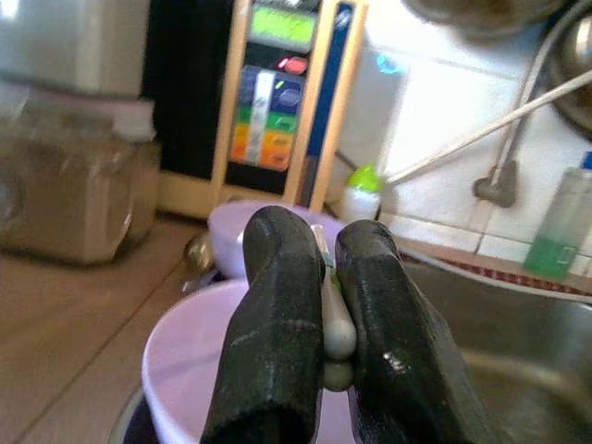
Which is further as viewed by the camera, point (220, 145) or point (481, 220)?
point (481, 220)

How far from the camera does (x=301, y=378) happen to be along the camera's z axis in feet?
0.174

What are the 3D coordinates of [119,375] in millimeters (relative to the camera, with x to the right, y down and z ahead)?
(-105, 91, 219)

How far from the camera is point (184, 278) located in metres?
0.326

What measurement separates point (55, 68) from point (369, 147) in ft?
1.344

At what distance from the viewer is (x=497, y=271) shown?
552 mm

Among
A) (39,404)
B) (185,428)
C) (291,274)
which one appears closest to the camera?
(291,274)

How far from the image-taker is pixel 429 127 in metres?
0.553

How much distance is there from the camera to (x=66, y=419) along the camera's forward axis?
0.611 feet

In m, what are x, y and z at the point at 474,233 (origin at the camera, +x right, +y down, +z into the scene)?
(0.283, 0.022, 0.599)

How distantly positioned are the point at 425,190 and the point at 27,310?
513 mm

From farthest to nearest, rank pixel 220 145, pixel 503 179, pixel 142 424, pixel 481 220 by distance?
pixel 481 220 → pixel 503 179 → pixel 220 145 → pixel 142 424

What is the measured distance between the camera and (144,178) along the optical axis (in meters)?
0.341

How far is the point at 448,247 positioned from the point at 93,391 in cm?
53.5

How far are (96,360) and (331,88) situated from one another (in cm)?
31.7

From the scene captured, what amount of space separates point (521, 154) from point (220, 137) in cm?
45.0

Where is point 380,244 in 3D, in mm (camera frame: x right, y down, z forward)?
(18, 5, 81)

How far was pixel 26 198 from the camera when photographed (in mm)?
288

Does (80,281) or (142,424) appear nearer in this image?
(142,424)

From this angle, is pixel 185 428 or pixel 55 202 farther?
pixel 55 202

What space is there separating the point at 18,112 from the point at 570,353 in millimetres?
700

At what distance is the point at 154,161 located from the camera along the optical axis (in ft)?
1.159

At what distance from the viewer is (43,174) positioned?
282 mm
